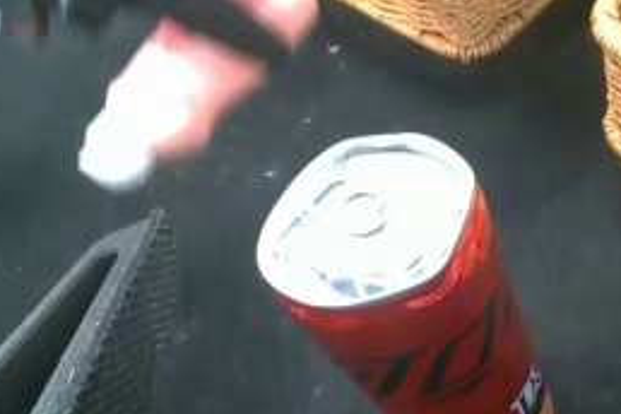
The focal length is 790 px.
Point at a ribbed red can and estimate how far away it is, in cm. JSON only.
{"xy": [420, 314], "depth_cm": 19.0}
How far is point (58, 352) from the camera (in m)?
0.096
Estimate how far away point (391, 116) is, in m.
0.417
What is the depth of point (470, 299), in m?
0.198
